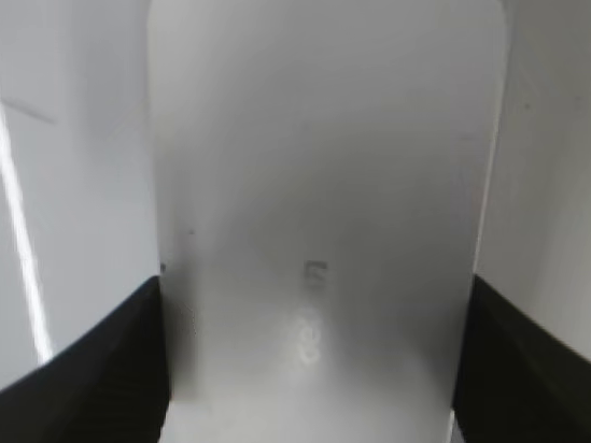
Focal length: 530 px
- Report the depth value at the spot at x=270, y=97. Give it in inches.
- 3.5 inches
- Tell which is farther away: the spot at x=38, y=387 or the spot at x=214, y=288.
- the spot at x=214, y=288
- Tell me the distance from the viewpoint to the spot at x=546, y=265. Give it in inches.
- 6.3 inches
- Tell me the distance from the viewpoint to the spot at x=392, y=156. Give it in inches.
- 3.6 inches
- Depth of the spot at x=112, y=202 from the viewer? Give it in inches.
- 6.6 inches
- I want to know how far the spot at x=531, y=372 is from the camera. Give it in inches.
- 3.1 inches
